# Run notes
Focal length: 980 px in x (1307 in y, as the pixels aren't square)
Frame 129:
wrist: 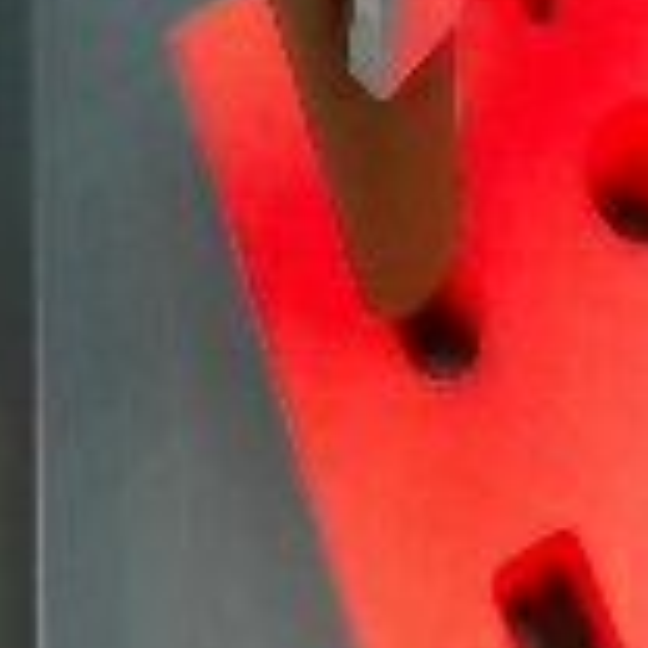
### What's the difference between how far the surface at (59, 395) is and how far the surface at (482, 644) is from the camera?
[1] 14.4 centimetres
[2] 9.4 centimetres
2

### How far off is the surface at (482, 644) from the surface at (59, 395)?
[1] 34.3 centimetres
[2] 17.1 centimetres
2

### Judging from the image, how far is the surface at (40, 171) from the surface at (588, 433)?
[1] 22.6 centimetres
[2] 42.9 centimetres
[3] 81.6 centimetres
1

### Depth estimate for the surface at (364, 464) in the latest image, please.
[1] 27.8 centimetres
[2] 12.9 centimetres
1

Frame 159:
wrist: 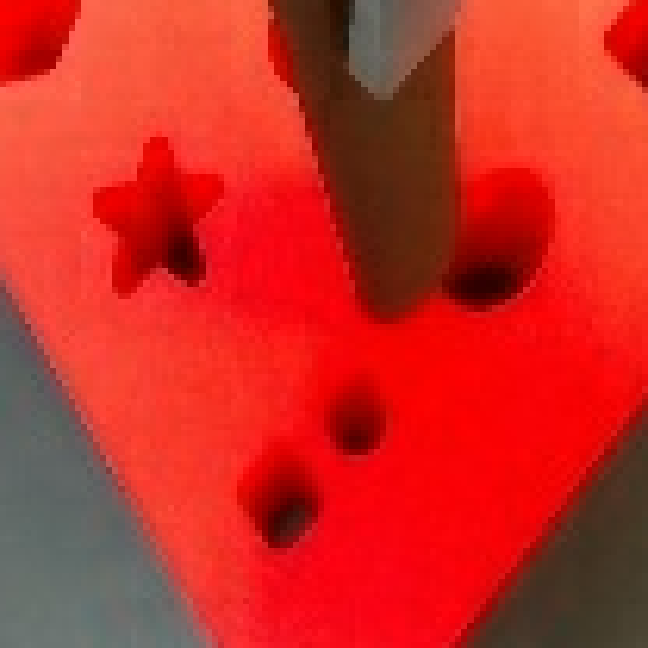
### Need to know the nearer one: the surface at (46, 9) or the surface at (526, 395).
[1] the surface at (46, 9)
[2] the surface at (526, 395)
2

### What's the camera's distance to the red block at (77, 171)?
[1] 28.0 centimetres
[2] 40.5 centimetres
1

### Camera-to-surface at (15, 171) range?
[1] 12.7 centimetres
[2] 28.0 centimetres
2

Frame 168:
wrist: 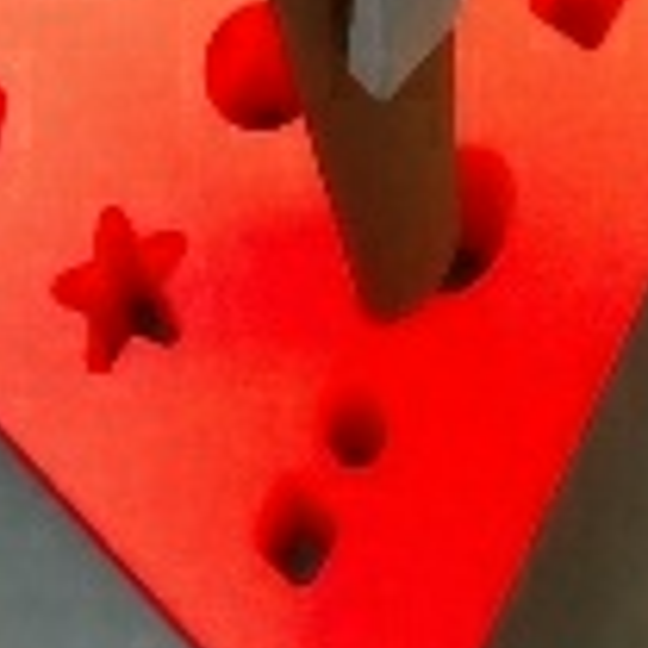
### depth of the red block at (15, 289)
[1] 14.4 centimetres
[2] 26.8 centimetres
2

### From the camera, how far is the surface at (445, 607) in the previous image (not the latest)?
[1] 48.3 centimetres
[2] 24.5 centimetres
2

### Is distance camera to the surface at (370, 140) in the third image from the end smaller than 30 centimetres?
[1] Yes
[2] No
1

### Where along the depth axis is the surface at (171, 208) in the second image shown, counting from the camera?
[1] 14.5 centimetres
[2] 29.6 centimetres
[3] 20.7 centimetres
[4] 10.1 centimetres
2

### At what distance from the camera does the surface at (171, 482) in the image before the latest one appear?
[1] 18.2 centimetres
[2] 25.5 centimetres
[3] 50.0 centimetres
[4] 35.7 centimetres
2

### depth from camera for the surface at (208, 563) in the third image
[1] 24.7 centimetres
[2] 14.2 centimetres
1

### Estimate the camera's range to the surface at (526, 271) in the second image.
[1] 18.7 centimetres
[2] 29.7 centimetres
2

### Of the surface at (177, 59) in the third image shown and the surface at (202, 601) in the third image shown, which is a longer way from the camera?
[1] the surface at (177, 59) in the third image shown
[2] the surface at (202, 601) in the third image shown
1

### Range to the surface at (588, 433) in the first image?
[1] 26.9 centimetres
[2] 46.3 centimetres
1

